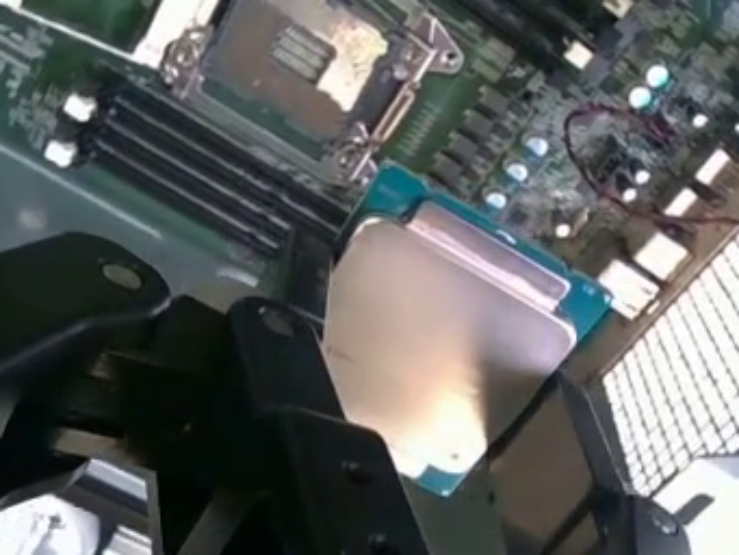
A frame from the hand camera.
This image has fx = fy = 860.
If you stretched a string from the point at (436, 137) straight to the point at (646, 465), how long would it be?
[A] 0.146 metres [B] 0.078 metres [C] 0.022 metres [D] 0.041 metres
[A] 0.146 metres
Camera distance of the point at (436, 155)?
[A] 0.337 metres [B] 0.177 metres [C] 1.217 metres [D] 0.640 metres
[A] 0.337 metres
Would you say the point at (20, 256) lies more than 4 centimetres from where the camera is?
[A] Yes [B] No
[A] Yes
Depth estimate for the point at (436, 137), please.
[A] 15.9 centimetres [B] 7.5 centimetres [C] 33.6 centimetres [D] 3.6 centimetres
[C] 33.6 centimetres
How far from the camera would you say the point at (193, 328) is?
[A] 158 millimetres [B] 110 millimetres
[B] 110 millimetres
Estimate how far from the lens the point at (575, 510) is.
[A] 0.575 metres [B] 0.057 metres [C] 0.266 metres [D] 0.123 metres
[D] 0.123 metres
